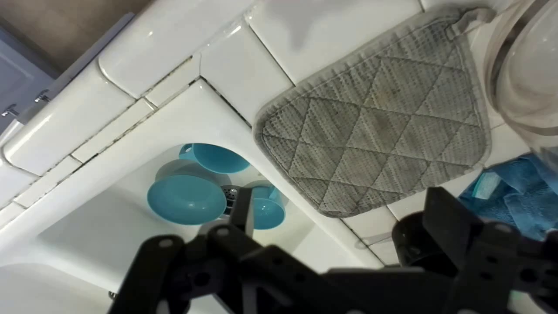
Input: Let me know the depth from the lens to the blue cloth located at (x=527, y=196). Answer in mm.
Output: 345 mm
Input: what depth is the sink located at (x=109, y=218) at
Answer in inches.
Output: 22.2 in
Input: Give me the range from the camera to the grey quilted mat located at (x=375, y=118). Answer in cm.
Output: 28.6 cm
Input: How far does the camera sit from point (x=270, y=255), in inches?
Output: 3.7 in
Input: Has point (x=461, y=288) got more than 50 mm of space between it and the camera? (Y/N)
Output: Y
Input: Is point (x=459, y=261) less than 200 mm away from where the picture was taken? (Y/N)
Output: Y
